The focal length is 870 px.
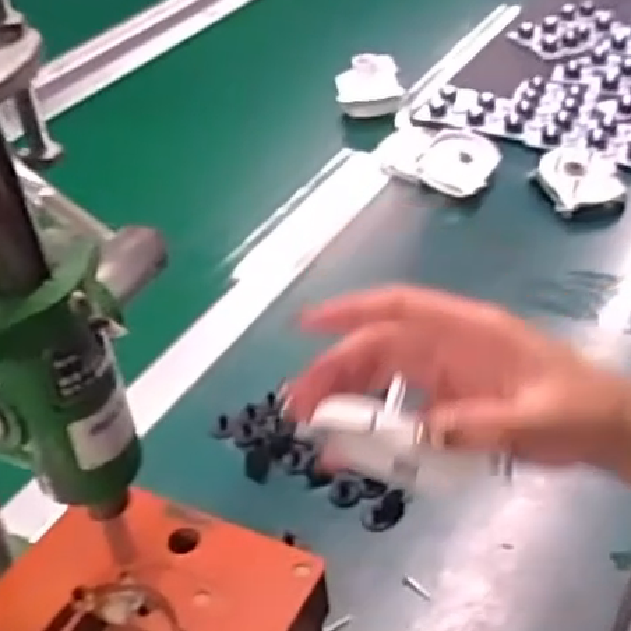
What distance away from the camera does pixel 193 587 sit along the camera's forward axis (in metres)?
0.432

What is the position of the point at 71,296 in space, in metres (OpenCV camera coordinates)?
(-0.084, -0.006, 0.304)

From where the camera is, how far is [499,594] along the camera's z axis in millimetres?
490

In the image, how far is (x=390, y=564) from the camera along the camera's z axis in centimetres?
51.1

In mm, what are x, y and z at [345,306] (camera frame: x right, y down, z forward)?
(13, -4, 360)

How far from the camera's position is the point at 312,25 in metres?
1.359

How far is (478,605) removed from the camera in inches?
19.01

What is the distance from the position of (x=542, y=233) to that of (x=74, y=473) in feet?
1.764

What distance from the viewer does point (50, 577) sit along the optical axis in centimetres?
44.5

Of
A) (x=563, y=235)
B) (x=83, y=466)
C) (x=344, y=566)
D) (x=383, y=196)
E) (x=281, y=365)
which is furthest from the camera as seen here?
(x=383, y=196)

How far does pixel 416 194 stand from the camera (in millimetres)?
838

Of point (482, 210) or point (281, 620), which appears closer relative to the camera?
point (281, 620)

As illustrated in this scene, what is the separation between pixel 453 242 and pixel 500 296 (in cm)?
8.0

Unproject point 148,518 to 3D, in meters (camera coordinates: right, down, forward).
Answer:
(-0.091, 0.111, 0.472)

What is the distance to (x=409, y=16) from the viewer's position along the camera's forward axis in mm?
1455

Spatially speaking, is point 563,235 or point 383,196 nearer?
point 563,235

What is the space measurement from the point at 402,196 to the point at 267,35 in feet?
1.899

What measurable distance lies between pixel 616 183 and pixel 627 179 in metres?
0.035

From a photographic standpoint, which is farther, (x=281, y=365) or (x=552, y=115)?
(x=552, y=115)

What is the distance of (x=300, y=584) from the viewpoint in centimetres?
42.9

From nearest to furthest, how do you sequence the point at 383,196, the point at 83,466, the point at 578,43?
the point at 83,466 < the point at 383,196 < the point at 578,43

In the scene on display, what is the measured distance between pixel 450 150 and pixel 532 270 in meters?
0.160

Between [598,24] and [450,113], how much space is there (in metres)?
0.286
